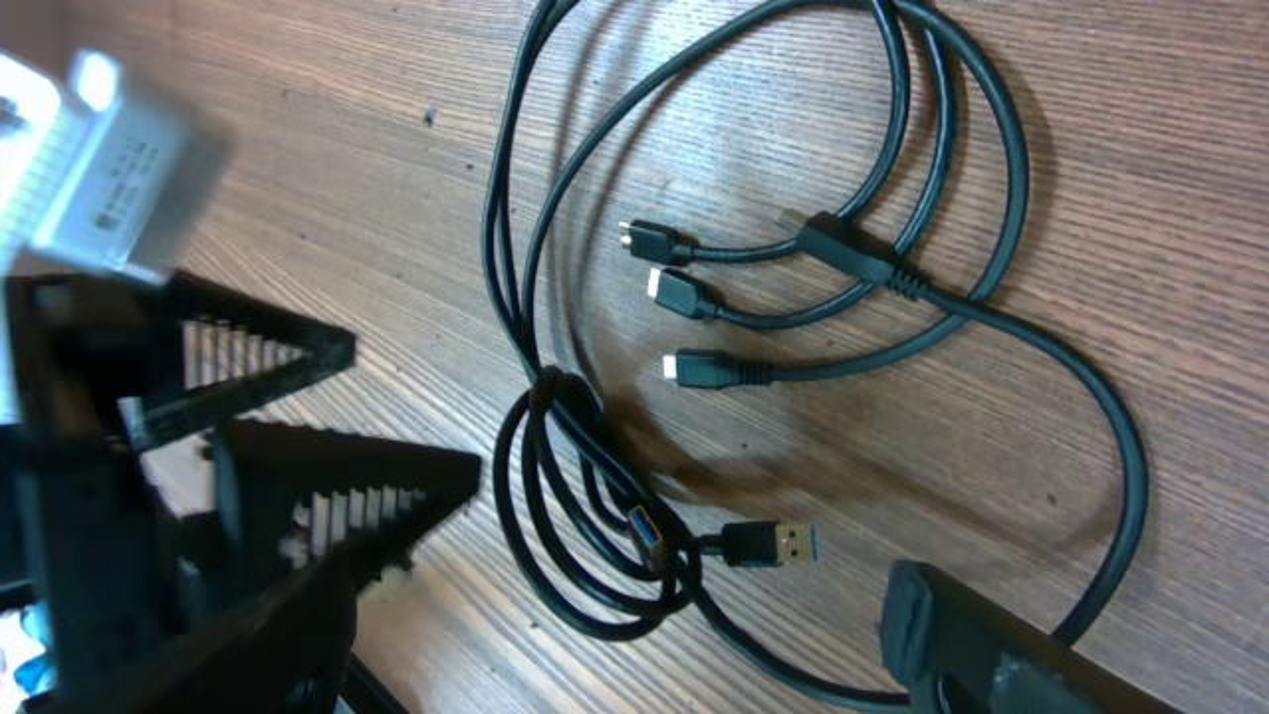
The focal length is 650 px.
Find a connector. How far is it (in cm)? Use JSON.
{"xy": [698, 367], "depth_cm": 25.1}
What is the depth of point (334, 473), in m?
0.148
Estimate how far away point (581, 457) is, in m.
0.291
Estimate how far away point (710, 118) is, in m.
0.246
